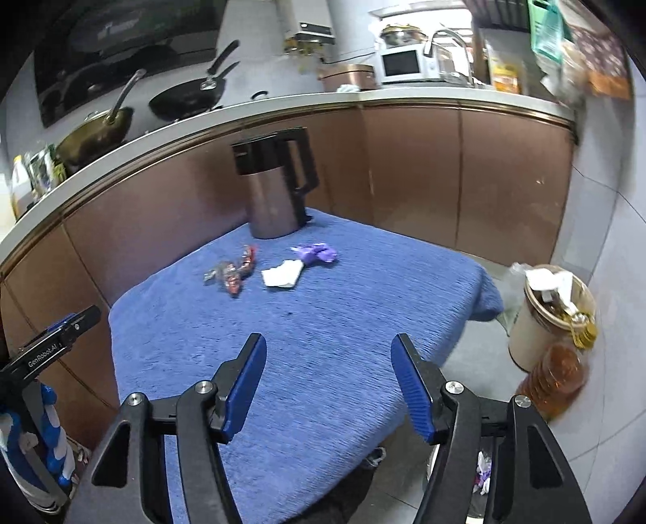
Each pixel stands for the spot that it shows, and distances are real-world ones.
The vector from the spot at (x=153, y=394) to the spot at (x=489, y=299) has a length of 0.559m.
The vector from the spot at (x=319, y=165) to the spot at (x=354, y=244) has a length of 0.530m.
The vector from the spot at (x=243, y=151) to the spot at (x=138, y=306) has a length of 0.412m.
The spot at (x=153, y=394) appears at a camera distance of 0.258m.
